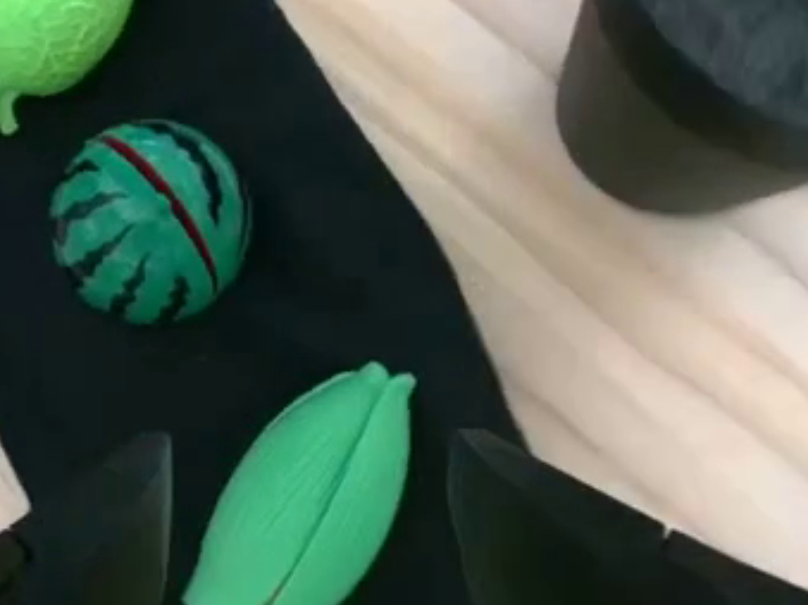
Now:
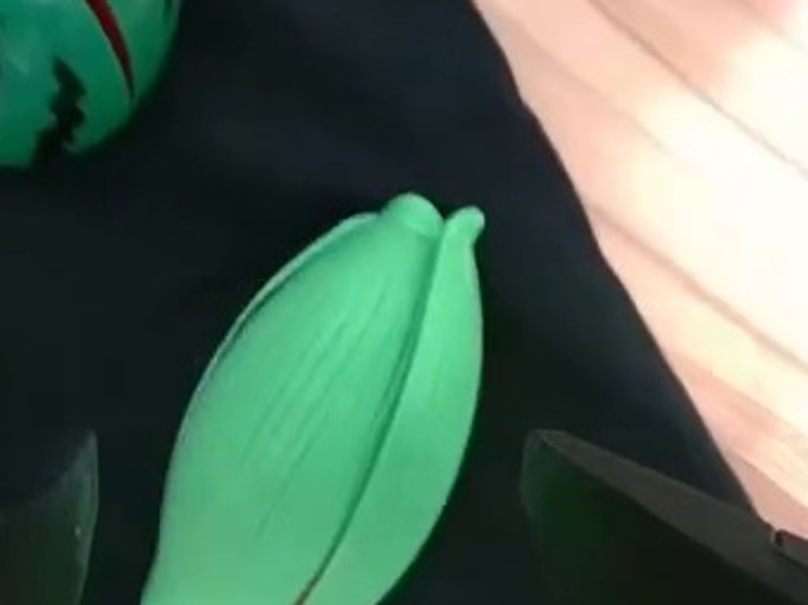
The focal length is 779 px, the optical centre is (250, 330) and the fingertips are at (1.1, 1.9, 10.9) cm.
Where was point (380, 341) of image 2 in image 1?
[335, 443]
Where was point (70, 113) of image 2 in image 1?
[179, 299]
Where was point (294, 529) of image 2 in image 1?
[277, 552]
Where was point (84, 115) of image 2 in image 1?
[186, 301]
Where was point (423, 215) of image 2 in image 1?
[378, 375]
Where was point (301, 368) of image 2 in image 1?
[290, 457]
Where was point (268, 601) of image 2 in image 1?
[253, 595]
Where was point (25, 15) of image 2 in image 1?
[163, 249]
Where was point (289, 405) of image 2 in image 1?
[281, 478]
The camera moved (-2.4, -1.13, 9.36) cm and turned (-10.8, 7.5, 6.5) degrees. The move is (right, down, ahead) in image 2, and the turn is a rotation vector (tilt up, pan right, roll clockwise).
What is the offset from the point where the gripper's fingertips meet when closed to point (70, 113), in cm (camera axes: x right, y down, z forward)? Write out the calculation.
Same point in image 1: (179, 299)
Lens distortion: small
Corrected for the turn = (179, 299) rotated by (10.8, -7.5, -6.5) degrees = (59, 162)
Disparity in y = 162 - 113 = 49 px
Pixels from centre = 162 - 330 = -168 px
Depth = (focal length * move down - pixels from centre * move ahead) / disparity = (779 * (-1.13) - (-168) * 9.36) / 49 = (-880.27 - (-1572.48)) / 49 = 692.21 / 49 = 14.1 cm
Right of the camera = (x - centre x) * depth / focal length = (70 - 250) * 14.1 / 779 = -3.3 cm
Down from the camera = (y - centre y) * depth / focal length = (113 - 330) * 14.1 / 779 = -3.9 cm
Offset = (right, down, depth) - fingertips = (-3.3, -3.9, 14.1) - (1.1, 1.9, 10.9) = (-4.4, -5.8, 3.2) cm
Would closing now pinch that exact spot? no
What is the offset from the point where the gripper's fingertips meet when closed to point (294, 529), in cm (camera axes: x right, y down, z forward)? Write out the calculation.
Same point in image 1: (277, 552)
Lens distortion: small
Corrected for the turn = (277, 552) rotated by (10.8, -7.5, -6.5) degrees = (192, 401)
Disparity in y = 401 - 529 = -128 px
Pixels from centre = 401 - 330 = 71 px
Depth = (focal length * move down - pixels from centre * move ahead) / disparity = (779 * (-1.13) - 71 * 9.36) / (-128) = (-880.27 - 664.56) / (-128) = -1544.83 / (-128) = 12.1 cm
Right of the camera = (x - centre x) * depth / focal length = (294 - 250) * 12.1 / 779 = 0.7 cm
Down from the camera = (y - centre y) * depth / focal length = (529 - 330) * 12.1 / 779 = 3.1 cm
Offset = (right, down, depth) - fingertips = (0.7, 3.1, 12.1) - (1.1, 1.9, 10.9) = (-0.4, 1.2, 1.2) cm
Would closing now pinch that exact spot? maybe
